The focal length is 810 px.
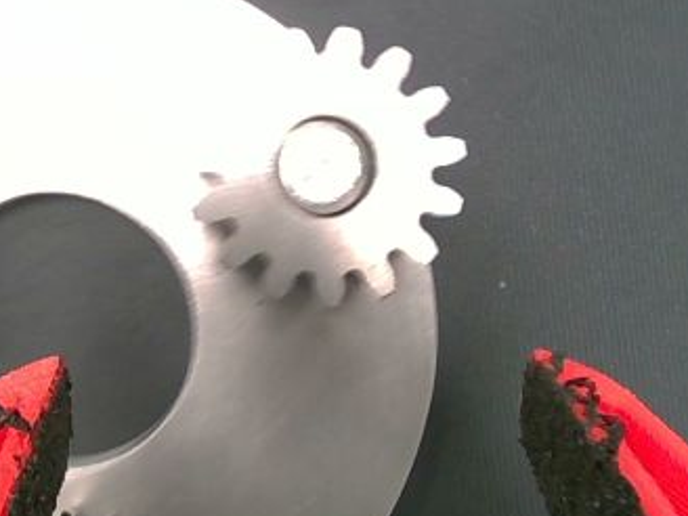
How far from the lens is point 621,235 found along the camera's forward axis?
6.52 inches

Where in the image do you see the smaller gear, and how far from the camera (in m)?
(334, 189), 0.137 m

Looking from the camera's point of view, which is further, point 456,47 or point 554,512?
point 456,47

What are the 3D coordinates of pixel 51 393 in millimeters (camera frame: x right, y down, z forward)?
(-31, 15, 85)

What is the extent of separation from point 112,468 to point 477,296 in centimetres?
7.6

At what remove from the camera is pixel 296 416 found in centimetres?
15.3

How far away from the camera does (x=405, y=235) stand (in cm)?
13.9

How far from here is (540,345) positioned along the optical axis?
16.5 centimetres

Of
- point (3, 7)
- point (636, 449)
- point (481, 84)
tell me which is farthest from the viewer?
point (481, 84)

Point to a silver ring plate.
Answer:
[301, 462]

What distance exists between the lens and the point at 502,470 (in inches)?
6.52

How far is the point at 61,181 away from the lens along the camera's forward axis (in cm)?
14.2

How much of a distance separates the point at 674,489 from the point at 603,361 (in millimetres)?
89

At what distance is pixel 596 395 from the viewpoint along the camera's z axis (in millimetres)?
88

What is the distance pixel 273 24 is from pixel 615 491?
0.10 meters

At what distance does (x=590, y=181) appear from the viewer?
16.4 centimetres

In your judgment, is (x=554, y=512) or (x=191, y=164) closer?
(x=554, y=512)

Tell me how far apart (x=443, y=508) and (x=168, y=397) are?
57mm

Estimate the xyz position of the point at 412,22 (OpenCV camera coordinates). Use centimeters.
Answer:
(1.3, -4.6, 15.5)
